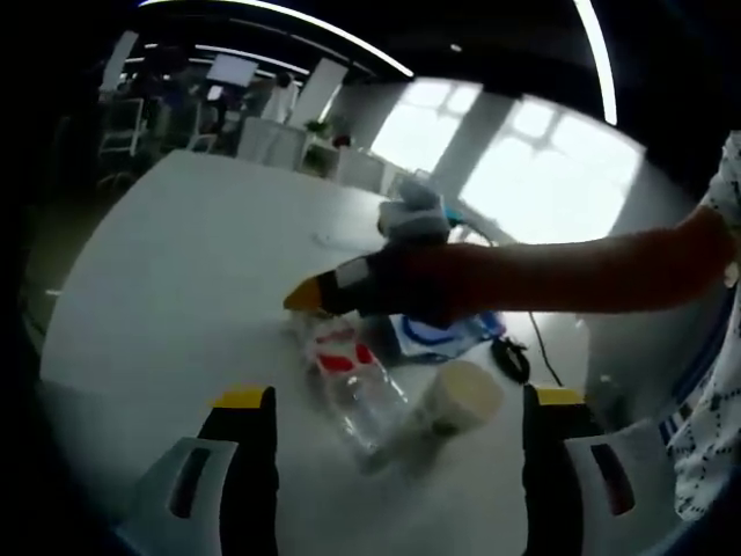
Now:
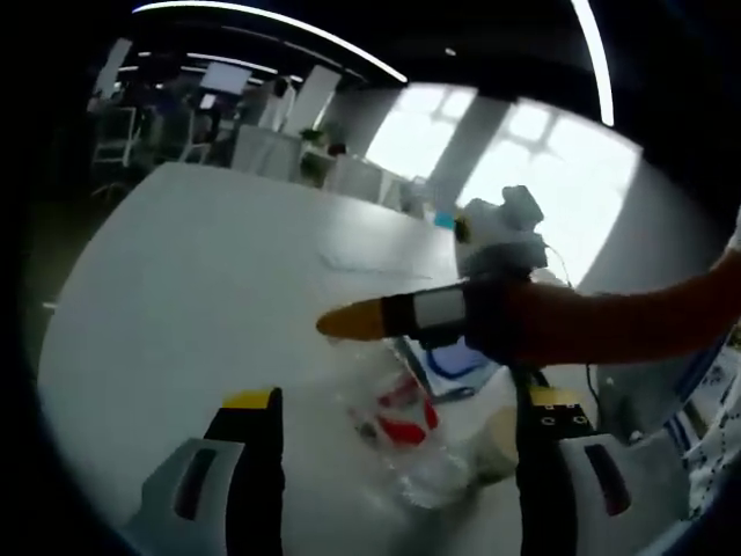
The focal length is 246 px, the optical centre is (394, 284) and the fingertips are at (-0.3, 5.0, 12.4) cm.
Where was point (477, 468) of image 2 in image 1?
[431, 417]
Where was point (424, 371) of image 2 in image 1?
[396, 335]
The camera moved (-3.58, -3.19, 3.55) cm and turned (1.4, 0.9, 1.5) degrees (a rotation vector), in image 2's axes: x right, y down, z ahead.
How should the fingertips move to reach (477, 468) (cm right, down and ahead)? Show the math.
Same point in image 1: (431, 417)
Lens distortion: too large to triangulate
Depth ≈ 15.3 cm
Right of the camera ≈ 6.9 cm
Down from the camera ≈ 15.2 cm
From the fingertips = (right, down, depth) - fingertips = (6.9, 15.2, 15.3) - (-0.3, 5.0, 12.4) = (7.2, 10.2, 2.9) cm
If I closed now, would that point be between the fingertips? no
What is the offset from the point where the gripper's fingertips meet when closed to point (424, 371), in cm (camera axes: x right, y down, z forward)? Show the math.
Same point in image 1: (396, 335)
Lens distortion: small
Corrected for the turn = (396, 335) rotated by (-1.4, -0.9, -1.5) degrees = (394, 341)
Shift in x = 394 - 424 = -30 px
Pixels from centre = 394 - 394 = 0 px
Depth = (focal length * move right - pixels from centre * move ahead) / shift = (246 * (-3.58) - 0 * 3.55) / (-30) = (-880.68 - 0) / (-30) = -880.68 / (-30) = 29.4 cm
Right of the camera ≈ 3.8 cm
Down from the camera ≈ 10.9 cm
From the fingertips = (right, down, depth) - fingertips = (3.8, 10.9, 29.4) - (-0.3, 5.0, 12.4) = (4.1, 5.9, 17.0) cm
If I closed now, would that point be between the fingertips? no
